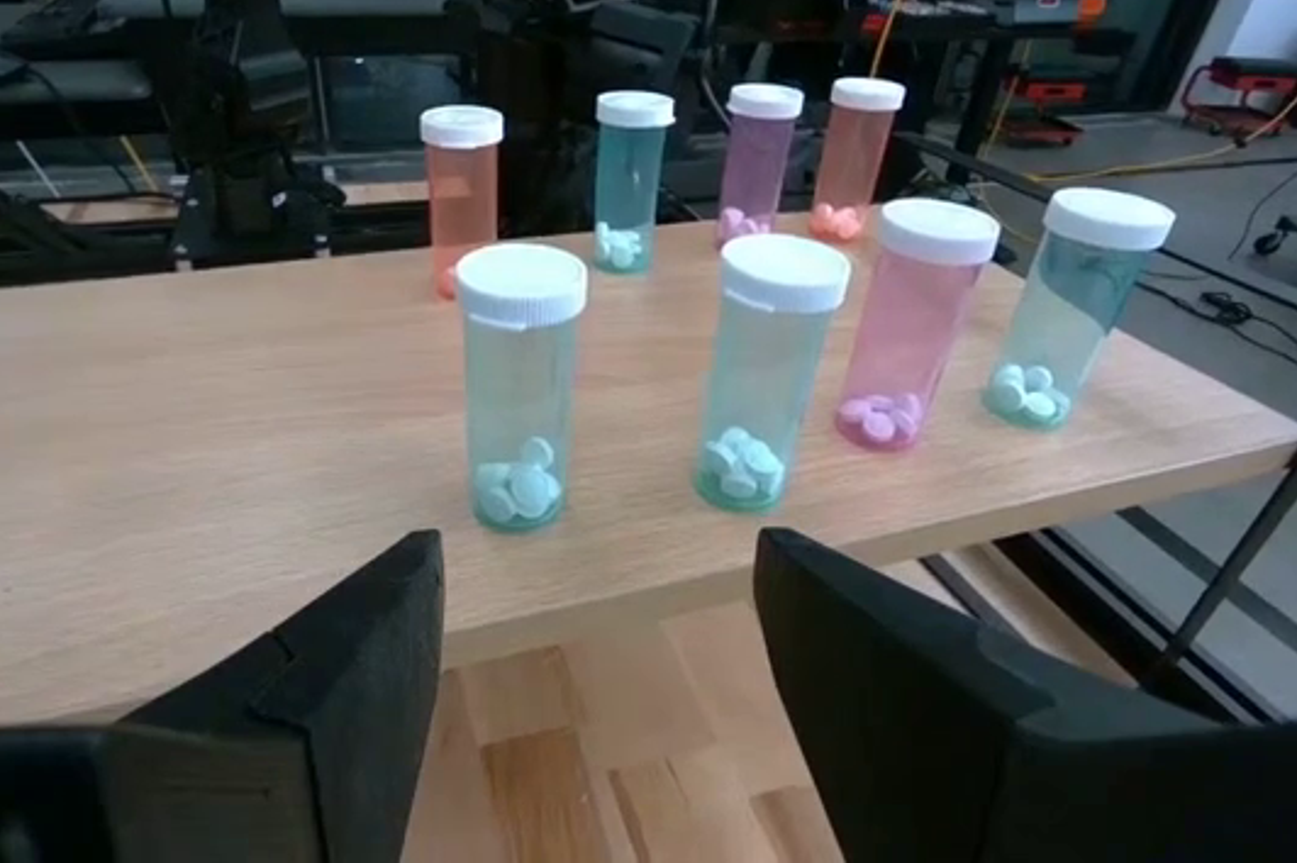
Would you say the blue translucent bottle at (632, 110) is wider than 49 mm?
Nope

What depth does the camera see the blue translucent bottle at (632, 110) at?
0.272 m

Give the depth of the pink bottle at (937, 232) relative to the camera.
0.183 m

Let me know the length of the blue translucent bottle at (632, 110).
0.064 m

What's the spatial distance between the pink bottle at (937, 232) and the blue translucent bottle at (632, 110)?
0.125 m

